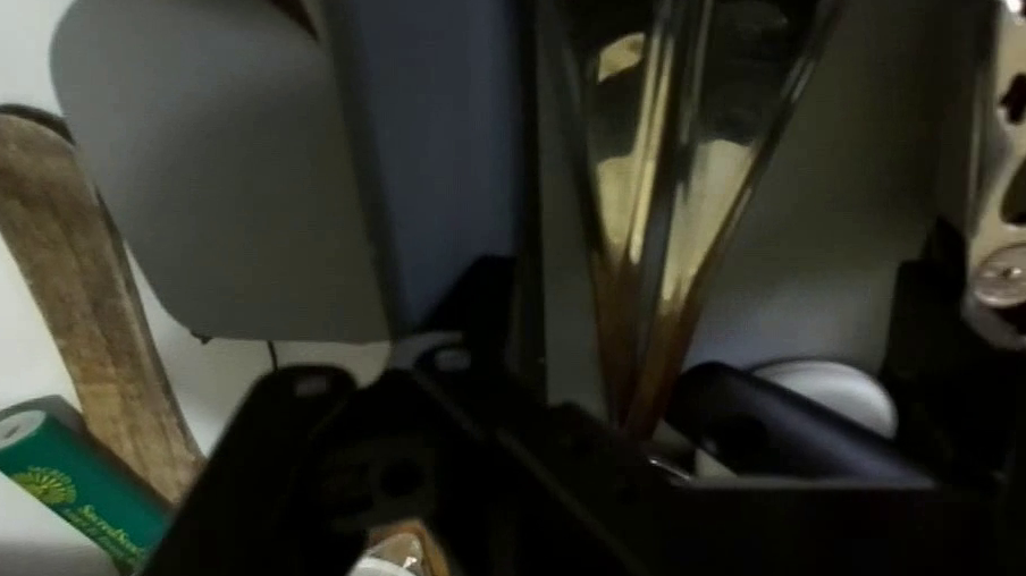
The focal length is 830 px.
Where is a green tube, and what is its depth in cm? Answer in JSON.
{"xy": [36, 450], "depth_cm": 22.1}
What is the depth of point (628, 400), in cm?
18.6
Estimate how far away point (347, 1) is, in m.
0.100
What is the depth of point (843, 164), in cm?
16.4
